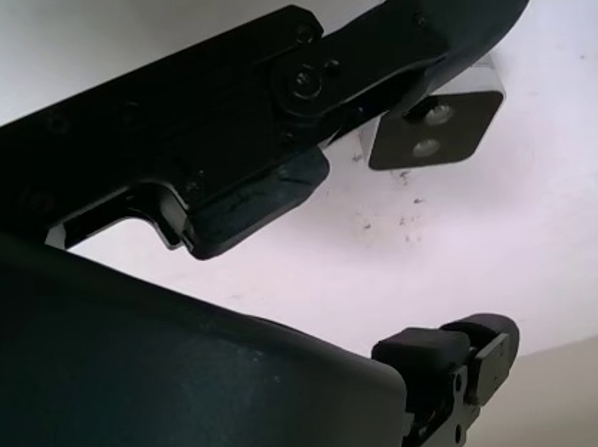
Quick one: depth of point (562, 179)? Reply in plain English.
27.2 centimetres or so.
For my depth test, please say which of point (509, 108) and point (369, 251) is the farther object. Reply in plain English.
Point (369, 251) is farther.
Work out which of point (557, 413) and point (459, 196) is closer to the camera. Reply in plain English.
Looks like point (459, 196).
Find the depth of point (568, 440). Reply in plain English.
I'd estimate 78.3 centimetres.
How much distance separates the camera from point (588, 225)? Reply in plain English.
Its depth is about 33.9 centimetres.
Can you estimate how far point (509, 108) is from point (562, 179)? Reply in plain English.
It's about 8.5 centimetres.
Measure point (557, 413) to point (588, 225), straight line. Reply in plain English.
Approximately 58.0 centimetres.
